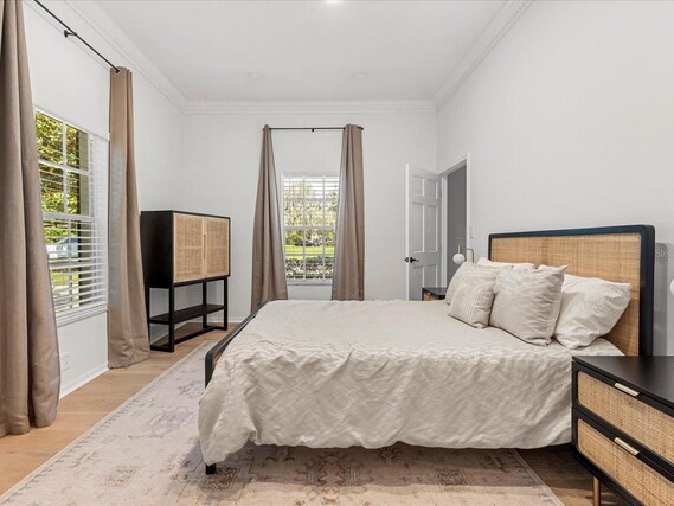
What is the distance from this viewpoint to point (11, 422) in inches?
83.0

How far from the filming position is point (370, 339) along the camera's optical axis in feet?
6.61

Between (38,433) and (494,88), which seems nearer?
(38,433)

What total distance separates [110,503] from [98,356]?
1886 millimetres

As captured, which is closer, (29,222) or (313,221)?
(29,222)

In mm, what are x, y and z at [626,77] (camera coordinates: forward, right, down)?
(1993, 1428, -868)

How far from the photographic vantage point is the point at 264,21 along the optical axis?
3.13 metres

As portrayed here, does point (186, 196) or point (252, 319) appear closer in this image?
point (252, 319)

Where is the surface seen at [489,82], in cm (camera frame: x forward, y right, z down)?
(348, 133, -150)

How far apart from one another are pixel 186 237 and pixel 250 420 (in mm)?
2617

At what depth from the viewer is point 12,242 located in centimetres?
207

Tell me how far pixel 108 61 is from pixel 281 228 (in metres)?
2.47

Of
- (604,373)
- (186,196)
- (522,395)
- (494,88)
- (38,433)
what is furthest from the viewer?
(186,196)

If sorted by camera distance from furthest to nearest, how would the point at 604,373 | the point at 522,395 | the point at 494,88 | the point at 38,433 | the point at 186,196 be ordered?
1. the point at 186,196
2. the point at 494,88
3. the point at 38,433
4. the point at 522,395
5. the point at 604,373

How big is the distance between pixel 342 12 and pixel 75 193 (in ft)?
8.29

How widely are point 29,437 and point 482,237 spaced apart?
363cm

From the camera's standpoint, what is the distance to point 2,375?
83.0 inches

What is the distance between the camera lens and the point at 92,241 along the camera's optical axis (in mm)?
3161

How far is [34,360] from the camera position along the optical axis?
7.28 ft

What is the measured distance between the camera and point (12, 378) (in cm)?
210

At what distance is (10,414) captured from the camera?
2.11 metres

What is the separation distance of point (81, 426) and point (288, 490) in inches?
55.3

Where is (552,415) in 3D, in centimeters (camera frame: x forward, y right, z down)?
(177, 96, 72)
